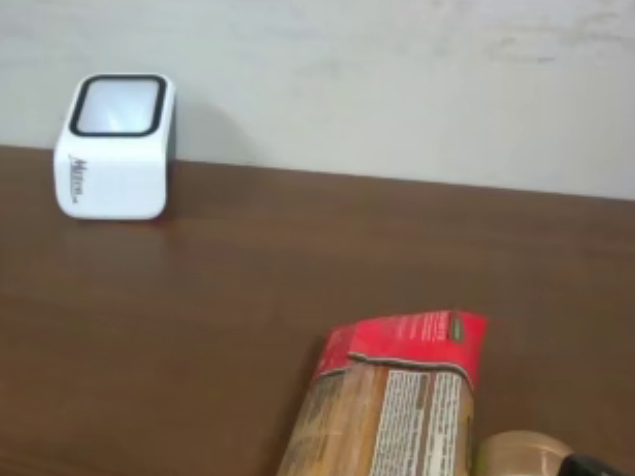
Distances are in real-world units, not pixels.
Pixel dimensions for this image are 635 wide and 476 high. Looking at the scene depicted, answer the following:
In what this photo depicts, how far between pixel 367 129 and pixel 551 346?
266 millimetres

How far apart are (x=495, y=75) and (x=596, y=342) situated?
24.7cm

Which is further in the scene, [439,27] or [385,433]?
[439,27]

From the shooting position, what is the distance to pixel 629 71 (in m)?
0.566

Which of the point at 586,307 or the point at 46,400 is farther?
the point at 586,307

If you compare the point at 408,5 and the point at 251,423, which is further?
the point at 408,5

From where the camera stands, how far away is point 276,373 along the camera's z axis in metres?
0.381

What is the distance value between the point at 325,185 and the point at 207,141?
123 mm

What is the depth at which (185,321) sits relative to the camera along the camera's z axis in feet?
1.366

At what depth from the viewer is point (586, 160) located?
23.80 inches

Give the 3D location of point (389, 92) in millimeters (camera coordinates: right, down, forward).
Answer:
(60, -126, 595)

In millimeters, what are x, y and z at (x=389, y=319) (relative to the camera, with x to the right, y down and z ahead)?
(36, 43, 360)

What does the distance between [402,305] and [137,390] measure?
183mm

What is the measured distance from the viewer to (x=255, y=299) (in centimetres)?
44.6

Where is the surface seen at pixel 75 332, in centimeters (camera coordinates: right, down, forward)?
(-15.0, 5.8, 39.9)

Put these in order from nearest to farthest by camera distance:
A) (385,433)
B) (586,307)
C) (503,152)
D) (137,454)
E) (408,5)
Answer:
(385,433) → (137,454) → (586,307) → (408,5) → (503,152)

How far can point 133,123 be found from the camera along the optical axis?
0.531 m

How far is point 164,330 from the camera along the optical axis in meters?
0.408

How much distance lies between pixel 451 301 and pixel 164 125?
259mm

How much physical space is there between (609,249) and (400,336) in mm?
265

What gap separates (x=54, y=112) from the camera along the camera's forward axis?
64.2 centimetres

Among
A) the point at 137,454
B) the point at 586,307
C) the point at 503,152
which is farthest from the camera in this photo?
the point at 503,152

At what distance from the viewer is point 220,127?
62.9 cm
